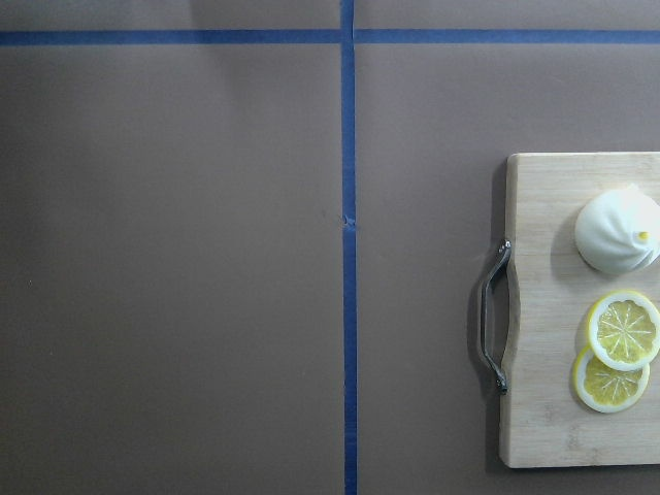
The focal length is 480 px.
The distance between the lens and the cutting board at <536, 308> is 351 mm.
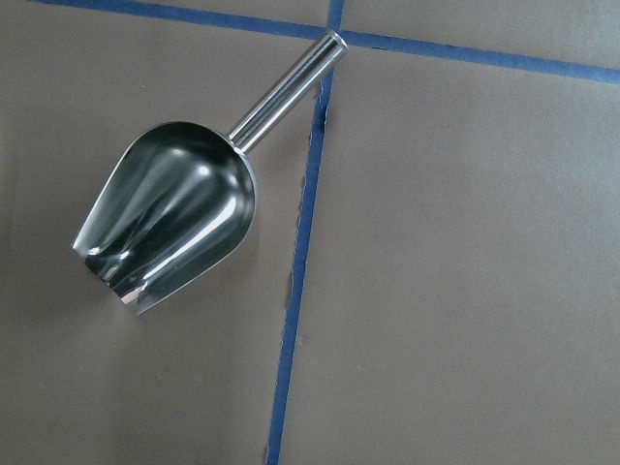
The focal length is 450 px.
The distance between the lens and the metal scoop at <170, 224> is 313 mm.
